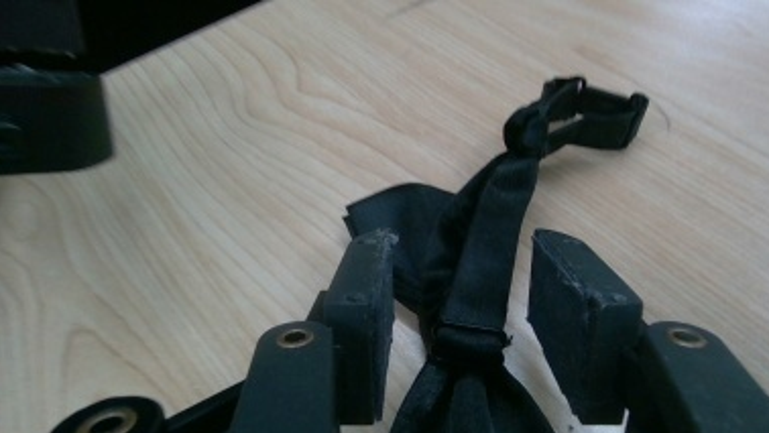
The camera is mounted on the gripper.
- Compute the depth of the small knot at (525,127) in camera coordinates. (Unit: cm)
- 11.2 centimeters
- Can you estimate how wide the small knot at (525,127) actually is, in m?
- 0.011 meters
